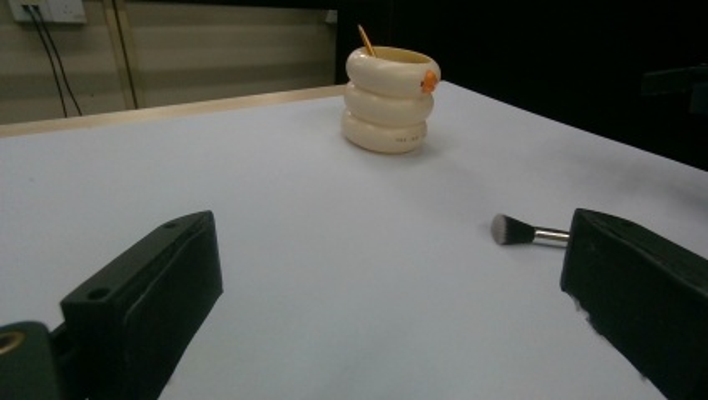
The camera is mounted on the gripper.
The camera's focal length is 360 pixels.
### Please tell me the depth of the cream ringed holder located at x=388, y=100 as seen from the camera. (Unit: centimeters) Use a full sentence.
The estimated depth of the cream ringed holder located at x=388, y=100 from the camera is 37 centimeters.

### For my lab report, what is the width of the cream ringed holder located at x=388, y=100? (Unit: centimeters) Use a full sentence.
The cream ringed holder located at x=388, y=100 measures 9 centimeters across.

